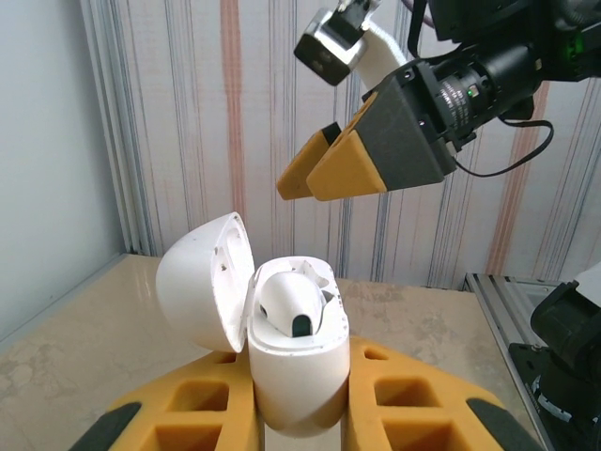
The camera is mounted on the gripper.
Which sits in front relative to the camera, the point at [323, 143] or the white case @ [296, 377]?
A) the point at [323, 143]
B) the white case @ [296, 377]
B
Is the point at [473, 100] farther from the camera than the point at [162, 173], or is it the other way around?
A) the point at [473, 100]
B) the point at [162, 173]
B
Estimate, in the real 3D scene, the distance from the white case @ [296, 377] to the point at [142, 228].
A) 0.187 m
B) 0.849 m
C) 0.310 m
D) 0.513 m
B
Can you tell if the point at [135, 404] is closer to the camera than the point at [163, 245]?
A) Yes
B) No
A
Let me check the distance from the point at [135, 404] to the point at [473, 100].
A) 0.384 m
B) 0.176 m
C) 0.567 m
D) 0.260 m
D
I need to know: is the point at [142, 228] nearer the camera than the point at [335, 27] is?
A) Yes
B) No
B
